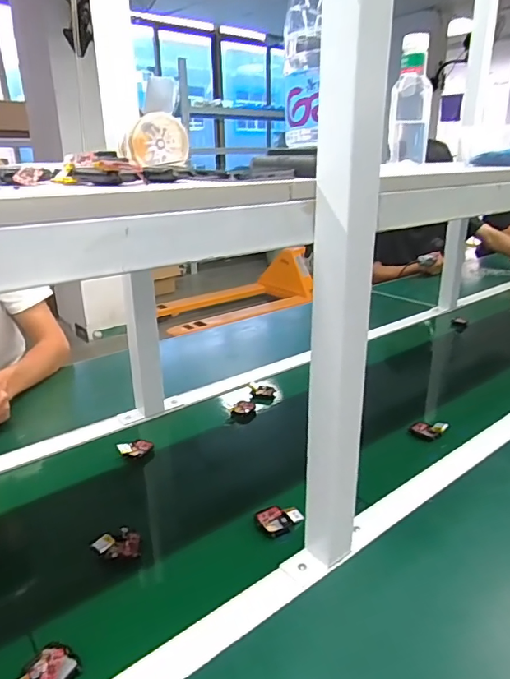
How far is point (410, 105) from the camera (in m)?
0.812
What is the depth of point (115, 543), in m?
0.585
